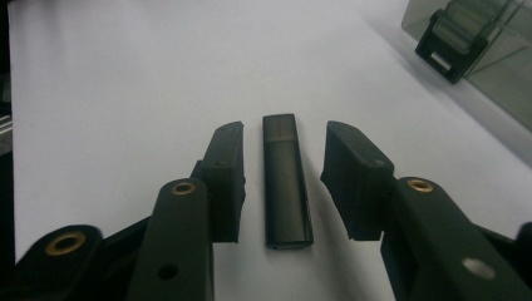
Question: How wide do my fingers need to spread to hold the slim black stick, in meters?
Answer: 0.015 metres

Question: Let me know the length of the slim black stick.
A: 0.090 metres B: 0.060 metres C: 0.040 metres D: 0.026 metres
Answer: B

